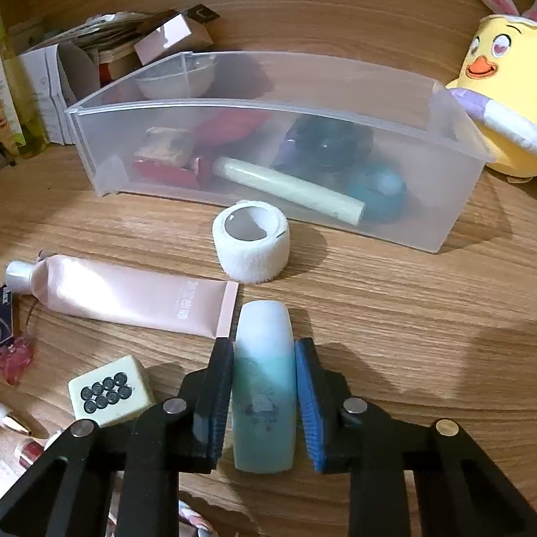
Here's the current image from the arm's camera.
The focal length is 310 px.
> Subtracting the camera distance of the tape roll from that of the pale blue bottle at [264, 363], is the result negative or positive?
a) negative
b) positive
a) negative
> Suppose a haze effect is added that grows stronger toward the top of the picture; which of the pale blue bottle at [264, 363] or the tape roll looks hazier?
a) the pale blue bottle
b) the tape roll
b) the tape roll
